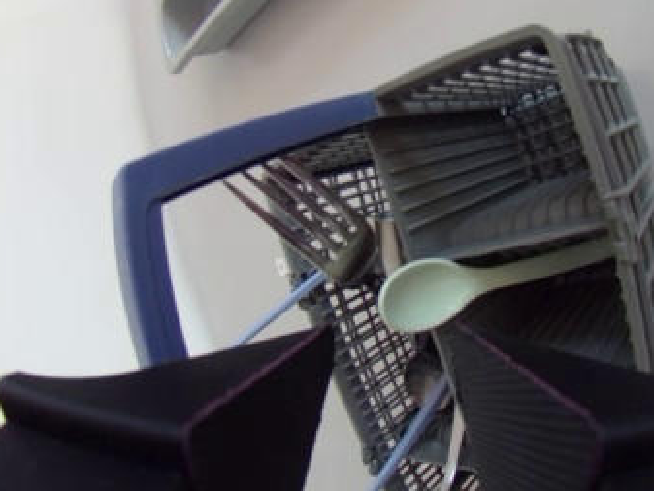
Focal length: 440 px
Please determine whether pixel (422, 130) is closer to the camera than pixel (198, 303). yes
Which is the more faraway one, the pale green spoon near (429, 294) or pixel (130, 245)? the pale green spoon near (429, 294)
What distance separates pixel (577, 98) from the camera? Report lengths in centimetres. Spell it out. nine centimetres
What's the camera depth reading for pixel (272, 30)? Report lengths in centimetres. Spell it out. thirty-five centimetres
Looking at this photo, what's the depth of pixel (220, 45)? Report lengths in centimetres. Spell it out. thirty-nine centimetres
